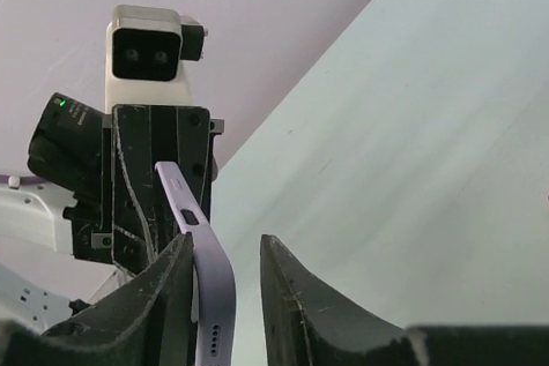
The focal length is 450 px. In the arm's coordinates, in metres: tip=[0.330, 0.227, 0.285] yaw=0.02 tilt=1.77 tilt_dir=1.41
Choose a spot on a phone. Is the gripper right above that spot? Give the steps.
Phone: pixel (214, 298)
Spot straight below the gripper: (226, 242)
Error right in the picture ≈ -0.005 m
Error up in the picture ≈ -0.020 m
Picture right, in the arm's axes = (cos(yaw), sin(yaw)) = (cos(0.02), sin(0.02)) = (1.000, 0.020)
Picture up, in the arm's axes = (-sin(yaw), cos(yaw)) = (-0.020, 1.000)
Move = error right * picture right + error up * picture up = -0.005 * (1.000, 0.020) + (-0.020) * (-0.020, 1.000) = (-0.005, -0.020) m
Goal = tip + move = (0.330, 0.227) + (-0.005, -0.020) = (0.325, 0.207) m
Distance to move = sqrt((-0.005)^2 + (-0.020)^2) = 0.021 m
Lined up (within 0.02 m)? 0.021 >= 0.02, so no
